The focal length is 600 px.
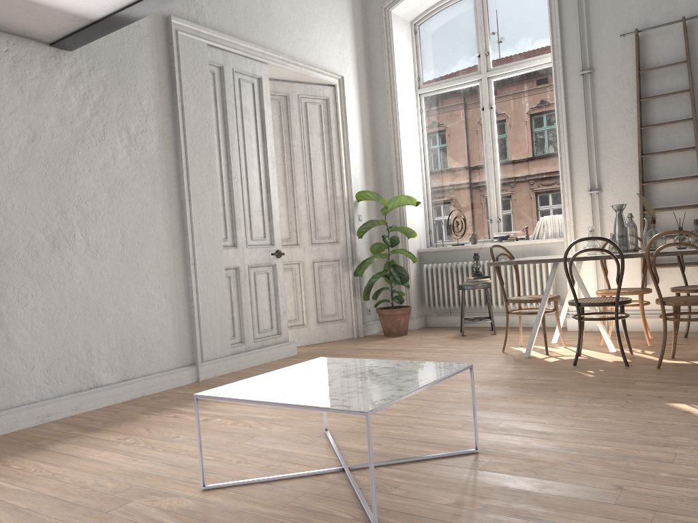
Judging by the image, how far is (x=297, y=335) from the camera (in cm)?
636

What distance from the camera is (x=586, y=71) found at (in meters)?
5.80

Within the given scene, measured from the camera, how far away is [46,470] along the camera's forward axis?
2862 mm

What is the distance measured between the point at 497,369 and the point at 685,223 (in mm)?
2473

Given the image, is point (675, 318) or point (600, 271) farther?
point (600, 271)

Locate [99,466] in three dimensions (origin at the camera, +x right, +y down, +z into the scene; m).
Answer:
(-1.18, 0.95, 2.86)

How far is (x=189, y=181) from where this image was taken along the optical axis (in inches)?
193

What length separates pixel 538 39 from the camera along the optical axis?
6603mm

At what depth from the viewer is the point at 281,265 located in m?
5.82

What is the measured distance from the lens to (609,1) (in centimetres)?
571

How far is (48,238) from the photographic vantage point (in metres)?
3.93

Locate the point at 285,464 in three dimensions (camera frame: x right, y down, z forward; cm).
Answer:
(-28, 88, 270)

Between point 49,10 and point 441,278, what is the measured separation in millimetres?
4781

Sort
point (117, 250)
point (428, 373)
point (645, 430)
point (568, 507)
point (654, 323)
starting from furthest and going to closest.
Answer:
point (654, 323) > point (117, 250) > point (645, 430) > point (428, 373) > point (568, 507)

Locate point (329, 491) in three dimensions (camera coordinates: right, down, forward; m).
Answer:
(-0.08, 0.87, 2.35)

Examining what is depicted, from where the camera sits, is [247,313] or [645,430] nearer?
[645,430]

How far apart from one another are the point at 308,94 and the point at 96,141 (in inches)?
110

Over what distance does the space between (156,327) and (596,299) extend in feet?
10.9

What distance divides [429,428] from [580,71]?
14.2ft

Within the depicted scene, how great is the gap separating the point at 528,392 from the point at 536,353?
1.39 meters

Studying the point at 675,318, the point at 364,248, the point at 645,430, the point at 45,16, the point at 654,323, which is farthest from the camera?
the point at 364,248

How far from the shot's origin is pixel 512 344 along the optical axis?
5511 mm
